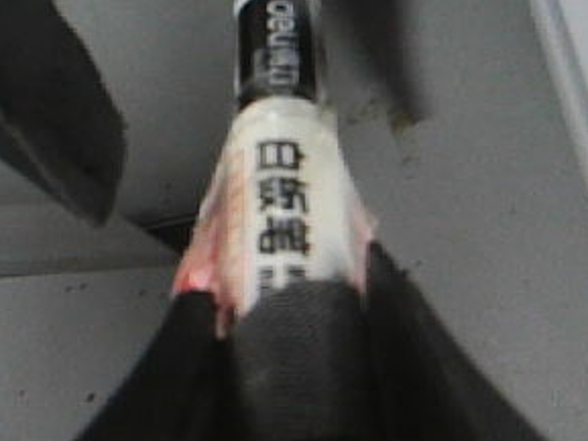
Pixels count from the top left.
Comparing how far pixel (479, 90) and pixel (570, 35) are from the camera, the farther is pixel (479, 90).
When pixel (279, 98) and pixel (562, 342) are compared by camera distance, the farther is pixel (562, 342).
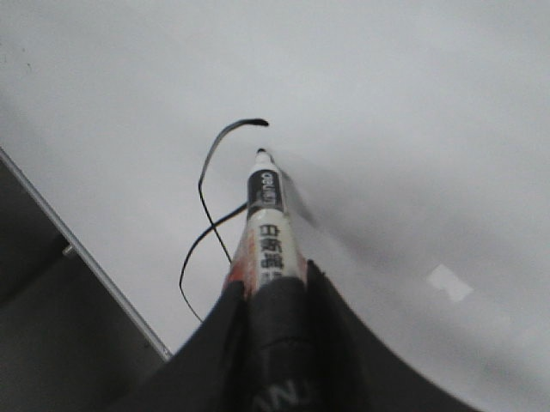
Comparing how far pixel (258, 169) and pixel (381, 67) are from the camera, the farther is pixel (258, 169).
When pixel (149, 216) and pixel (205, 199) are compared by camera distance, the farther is pixel (149, 216).
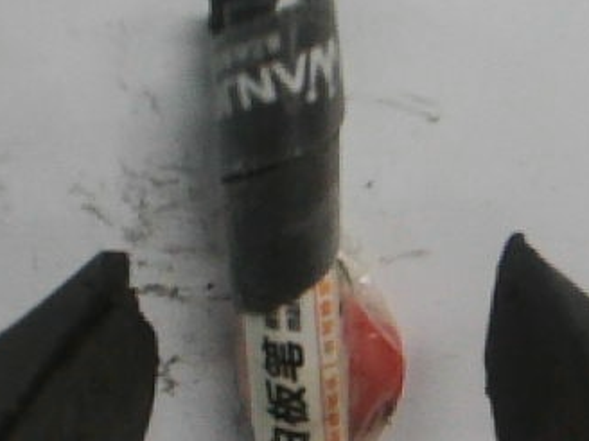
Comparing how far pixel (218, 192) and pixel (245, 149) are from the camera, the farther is pixel (218, 192).
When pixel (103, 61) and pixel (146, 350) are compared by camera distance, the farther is pixel (103, 61).
